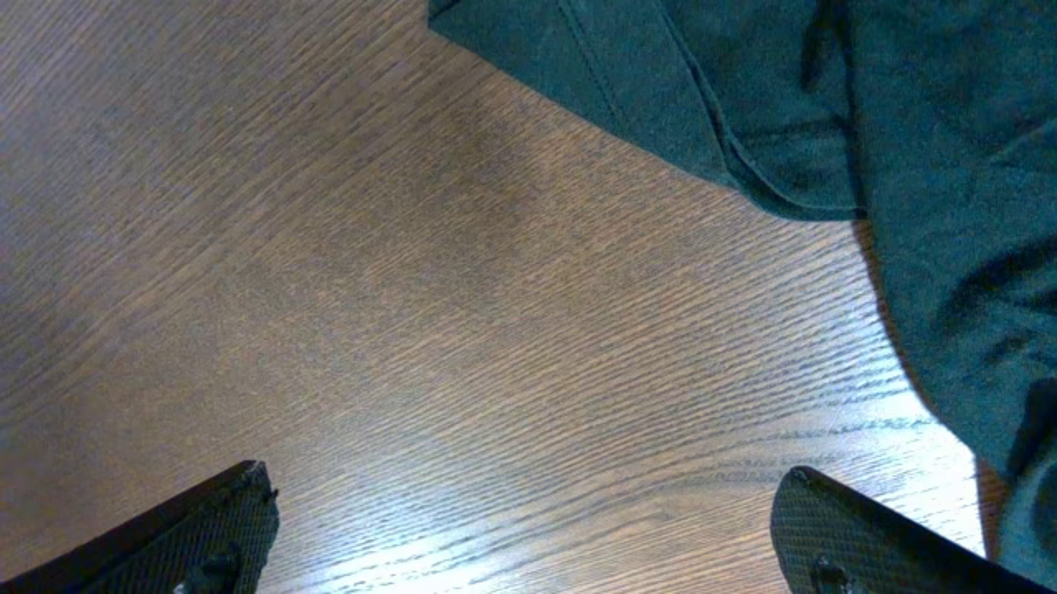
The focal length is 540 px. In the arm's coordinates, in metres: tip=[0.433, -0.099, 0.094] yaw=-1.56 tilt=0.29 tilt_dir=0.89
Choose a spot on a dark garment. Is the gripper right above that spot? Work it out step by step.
Dark garment: at (957, 165)
Where the gripper would land: (590, 326)
Error right in the picture ~ 0.101 m
Error up in the picture ~ 0.057 m
Picture right, in the arm's axes = (cos(yaw), sin(yaw)) = (cos(-1.56), sin(-1.56)) = (0.011, -1.000)
Picture up, in the arm's axes = (-sin(yaw), cos(yaw)) = (1.000, 0.011)
Move = error right * picture right + error up * picture up = 0.101 * (0.011, -1.000) + 0.057 * (1.000, 0.011) = (0.058, -0.100) m
Target = tip + move = (0.433, -0.099) + (0.058, -0.100) = (0.491, -0.199) m
Distance to move = sqrt(0.058**2 + (-0.100)**2) = 0.116 m
Lined up (within 0.02 m)? 0.116 >= 0.02, so no
